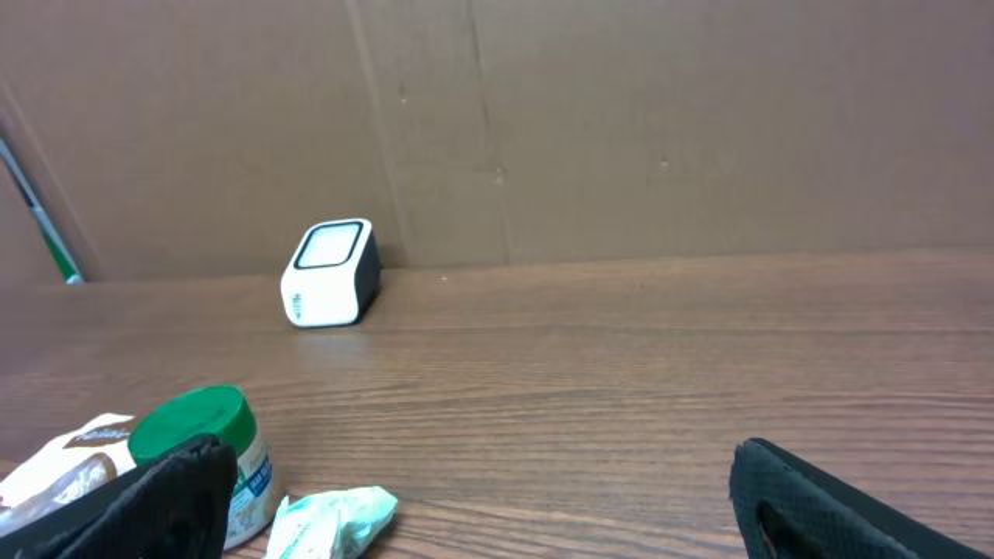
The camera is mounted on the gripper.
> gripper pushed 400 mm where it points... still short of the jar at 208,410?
nope
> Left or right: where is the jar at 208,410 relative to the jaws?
left
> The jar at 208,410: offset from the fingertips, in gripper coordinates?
left: 178 mm, down: 134 mm and forward: 176 mm
